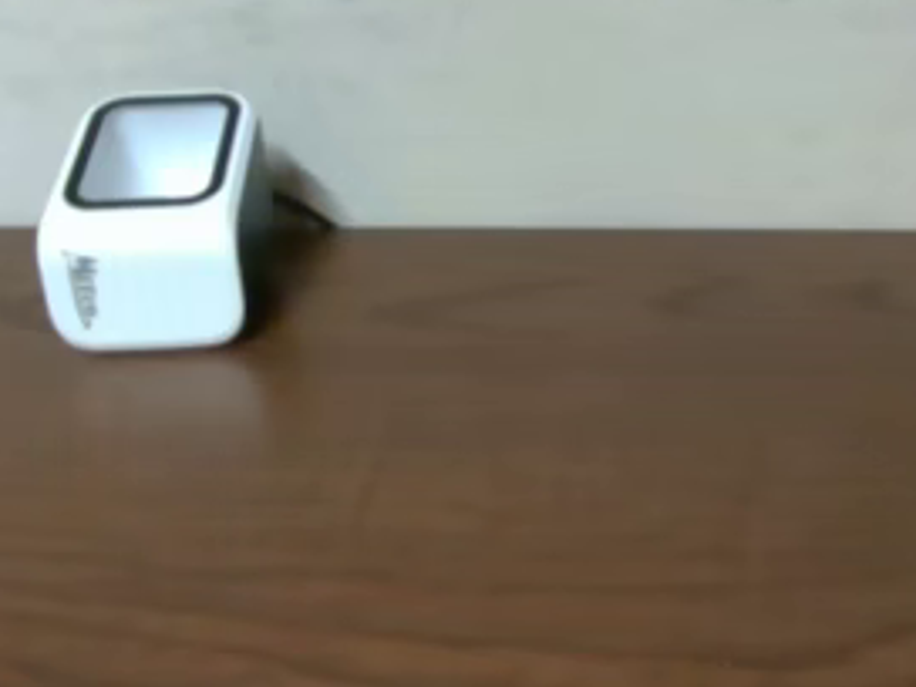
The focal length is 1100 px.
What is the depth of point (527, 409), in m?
0.45
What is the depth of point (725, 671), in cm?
32.3
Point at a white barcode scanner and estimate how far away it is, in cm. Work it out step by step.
Position in the image: (139, 227)
Opposite edges: (42, 220), (240, 220)
Span in the image = 240 - 42 = 198 px
Real span ≈ 8.6 cm
Depth = focal length * real span / span in the image = 1100 * 8.6 / 198 = 47.8 cm
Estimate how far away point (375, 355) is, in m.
0.49
